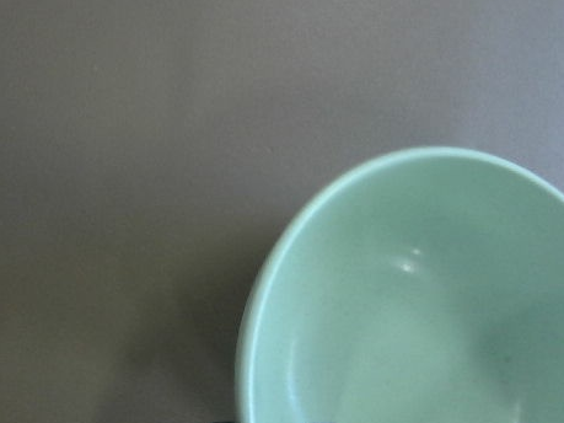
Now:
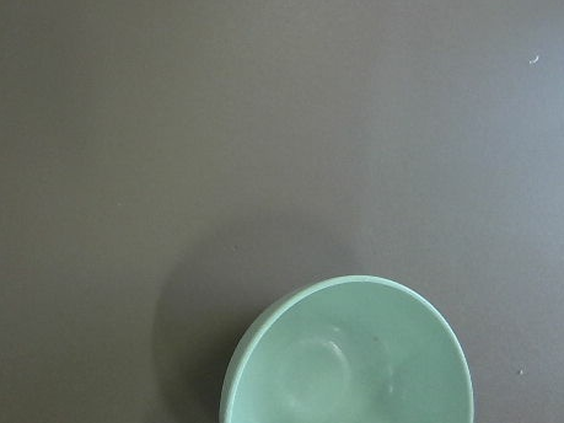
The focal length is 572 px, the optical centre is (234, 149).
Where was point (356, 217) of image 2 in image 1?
[446, 99]
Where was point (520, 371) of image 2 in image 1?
out of view
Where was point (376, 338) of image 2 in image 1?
[479, 269]
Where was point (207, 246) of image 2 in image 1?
[225, 119]
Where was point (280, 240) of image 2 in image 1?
[335, 121]
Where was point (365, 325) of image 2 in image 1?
[463, 247]
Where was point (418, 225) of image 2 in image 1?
[533, 120]
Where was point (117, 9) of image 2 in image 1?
out of view
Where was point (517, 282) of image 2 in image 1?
out of view
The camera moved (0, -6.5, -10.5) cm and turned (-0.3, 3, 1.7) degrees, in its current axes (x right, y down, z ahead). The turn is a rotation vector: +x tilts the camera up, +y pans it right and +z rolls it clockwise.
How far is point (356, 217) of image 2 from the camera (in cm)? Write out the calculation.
Match in image 1: (446, 99)
Lens distortion: small
Without the rotation = (446, 99) rotated by (0.3, -3, -1.7) degrees = (411, 91)
Disparity in y = 91 - 217 = -126 px
Pixels from centre = 91 - 149 = -58 px
Depth = (focal length * move down - pixels from centre * move ahead) / disparity = (572 * (-6.5) - (-58) * (-10.5)) / (-126) = (-3718 - 609) / (-126) = -4327 / (-126) = 34.3 cm
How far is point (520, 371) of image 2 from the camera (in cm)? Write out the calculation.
Match in image 1: out of view, so can't triangulate
Depth ≈ 37.4 cm
